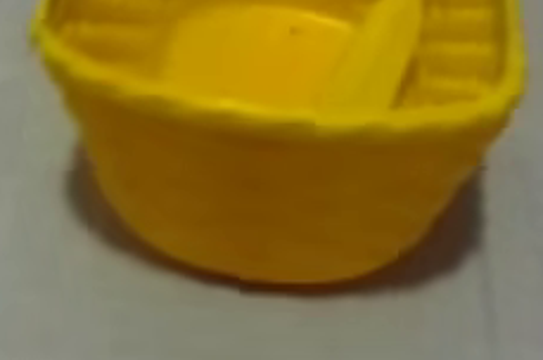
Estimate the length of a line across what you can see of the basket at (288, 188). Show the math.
Actual size ≈ 16.4 cm
Edge pixels: (50, 76), (525, 76)
Size in pixels = 525 - 50 = 475 px
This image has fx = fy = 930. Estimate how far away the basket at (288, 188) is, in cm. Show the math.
Depth = focal length * actual size / size in pixels = 930 * 16.4 / 475 = 32.1 cm
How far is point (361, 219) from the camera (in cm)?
33.6
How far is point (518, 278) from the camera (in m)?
0.395
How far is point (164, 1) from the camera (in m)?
0.441
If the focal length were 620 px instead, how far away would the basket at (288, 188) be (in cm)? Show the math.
Depth = focal length * actual size / size in pixels = 620 * 16.4 / 475 = 21.4 cm
